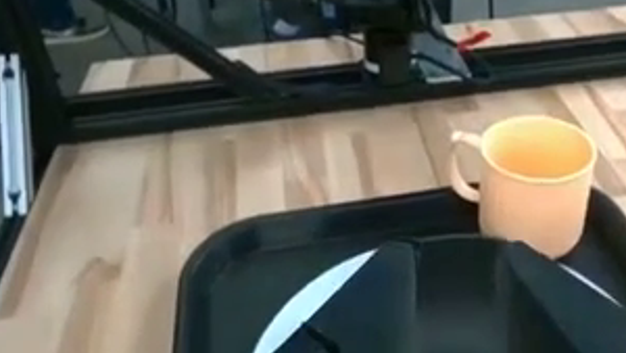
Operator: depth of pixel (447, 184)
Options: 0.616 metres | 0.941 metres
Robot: 0.616 metres
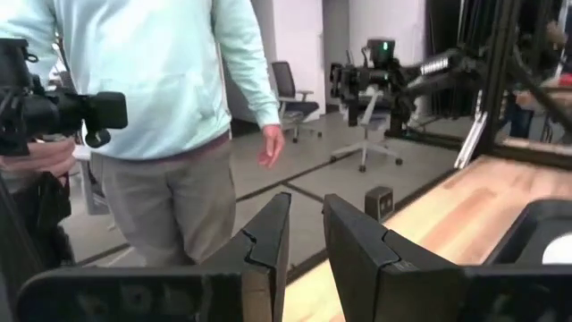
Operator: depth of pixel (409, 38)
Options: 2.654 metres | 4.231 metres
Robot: 4.231 metres
